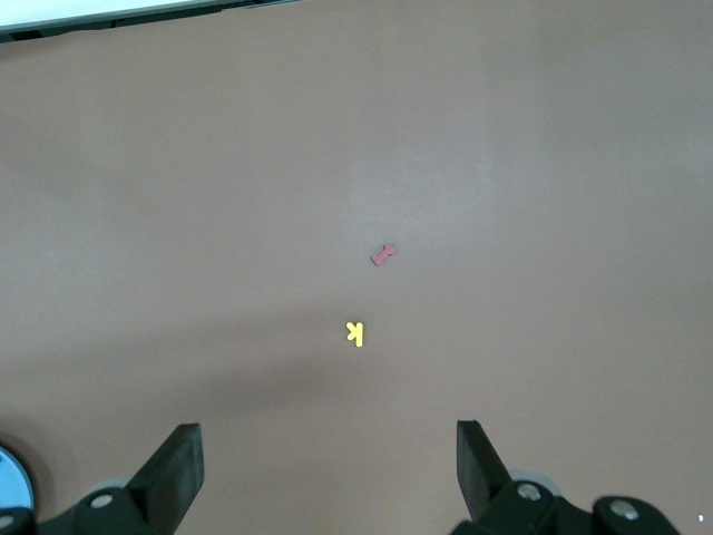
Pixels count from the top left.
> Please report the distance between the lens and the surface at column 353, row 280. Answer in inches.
23.7
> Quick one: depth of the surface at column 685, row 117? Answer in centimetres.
59.4
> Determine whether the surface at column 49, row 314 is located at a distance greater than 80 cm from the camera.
no
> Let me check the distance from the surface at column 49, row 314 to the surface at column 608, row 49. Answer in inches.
33.8
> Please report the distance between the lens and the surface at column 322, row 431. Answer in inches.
24.0
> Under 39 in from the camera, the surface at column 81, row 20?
yes
